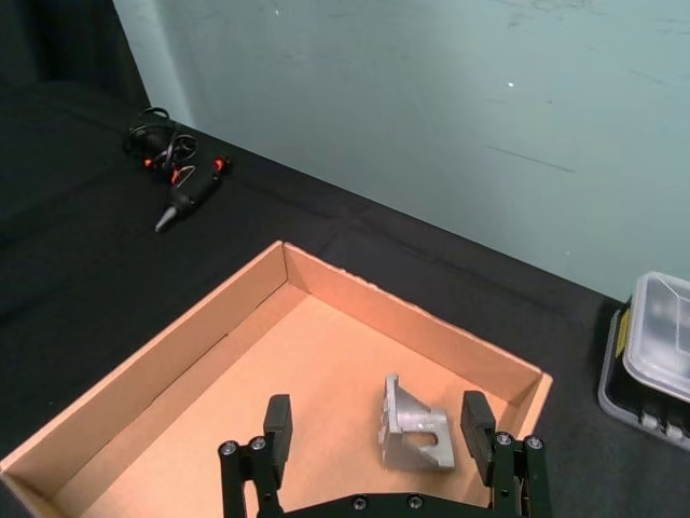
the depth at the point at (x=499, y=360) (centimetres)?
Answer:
25.3 cm
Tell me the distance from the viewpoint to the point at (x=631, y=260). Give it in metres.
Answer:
0.578 m
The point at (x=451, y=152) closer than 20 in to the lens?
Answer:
no
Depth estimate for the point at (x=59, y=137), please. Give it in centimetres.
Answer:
50.8 cm
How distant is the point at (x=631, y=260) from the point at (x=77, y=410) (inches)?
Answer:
25.5 in
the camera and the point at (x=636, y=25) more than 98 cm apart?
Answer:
no
